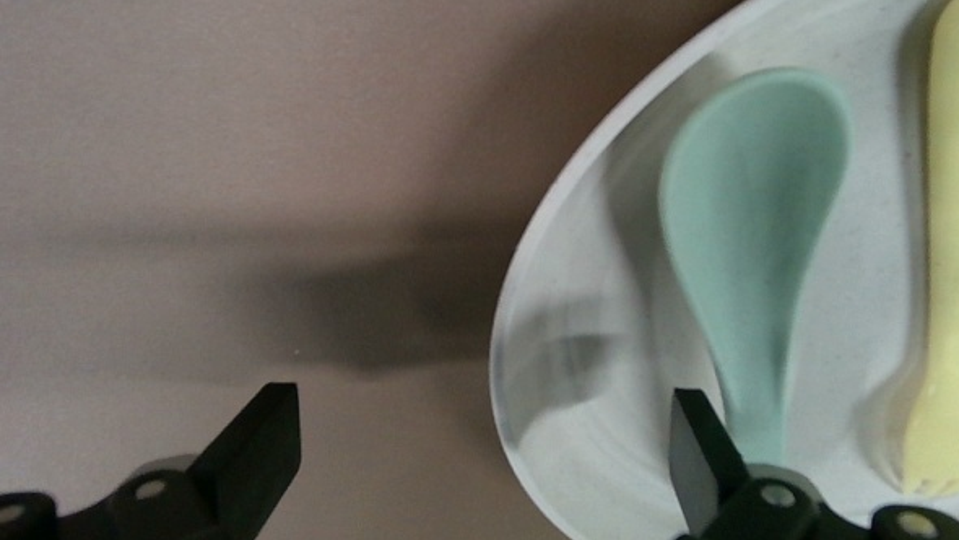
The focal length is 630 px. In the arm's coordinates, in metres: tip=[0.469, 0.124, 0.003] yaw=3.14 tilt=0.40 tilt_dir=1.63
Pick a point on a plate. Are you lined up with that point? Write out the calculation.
Plate: at (597, 337)
Spot straight below the gripper: (486, 401)
Gap right in the picture ≈ 0.029 m
Gap up in the picture ≈ 0.026 m
Picture right, in the arm's axes = (cos(yaw), sin(yaw)) = (cos(3.14), sin(3.14)) = (-1.000, 0.002)
Picture up, in the arm's axes = (-sin(yaw), cos(yaw)) = (-0.002, -1.000)
Move = gap right × picture right + gap up × picture up = 0.029 × (-1.000, 0.002) + 0.026 × (-0.002, -1.000) = (-0.029, -0.026) m
New position = tip + move = (0.469, 0.124) + (-0.029, -0.026) = (0.440, 0.098) m
Length of the move = √((-0.029)² + (-0.026)²) = 0.039 m
Lined up (within 0.02 m)? 0.039 ≥ 0.02, so no
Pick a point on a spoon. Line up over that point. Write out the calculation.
Spoon: at (753, 171)
Spot straight below the gripper: (486, 401)
Gap right in the picture ≈ 0.058 m
Gap up in the picture ≈ 0.074 m
Picture right, in the arm's axes = (cos(yaw), sin(yaw)) = (cos(3.14), sin(3.14)) = (-1.000, 0.002)
Picture up, in the arm's axes = (-sin(yaw), cos(yaw)) = (-0.002, -1.000)
Move = gap right × picture right + gap up × picture up = 0.058 × (-1.000, 0.002) + 0.074 × (-0.002, -1.000) = (-0.058, -0.074) m
New position = tip + move = (0.469, 0.124) + (-0.058, -0.074) = (0.411, 0.050) m
Length of the move = √((-0.058)² + (-0.074)²) = 0.094 m
Lined up already (within 0.02 m)? 0.094 ≥ 0.02, so no
